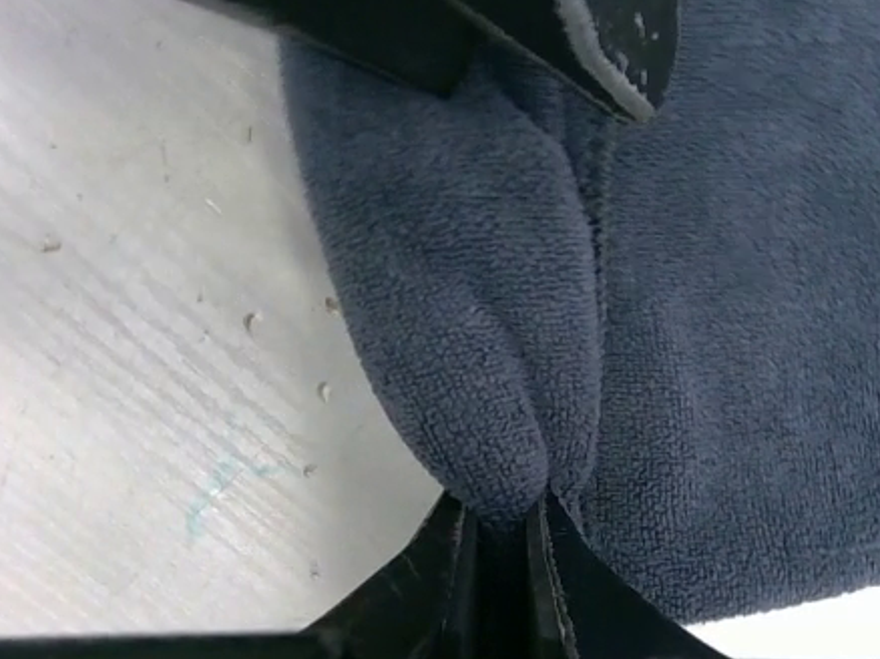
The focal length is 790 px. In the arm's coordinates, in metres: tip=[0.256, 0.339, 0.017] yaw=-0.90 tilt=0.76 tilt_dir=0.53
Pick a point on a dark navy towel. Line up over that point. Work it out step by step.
Dark navy towel: at (800, 326)
Where the gripper would land: (499, 497)
Error right in the picture ≈ 0.059 m
Error up in the picture ≈ 0.034 m
Picture right, in the arm's axes = (cos(yaw), sin(yaw)) = (cos(-0.90), sin(-0.90)) = (0.622, -0.783)
Picture up, in the arm's axes = (-sin(yaw), cos(yaw)) = (0.783, 0.622)
Move = error right × picture right + error up × picture up = 0.059 × (0.622, -0.783) + 0.034 × (0.783, 0.622) = (0.063, -0.025) m
Goal = tip + move = (0.256, 0.339) + (0.063, -0.025) = (0.319, 0.314) m
Distance to move = √(0.063² + (-0.025)²) = 0.068 m
Lined up before moving (within 0.02 m)? 0.068 ≥ 0.02, so no
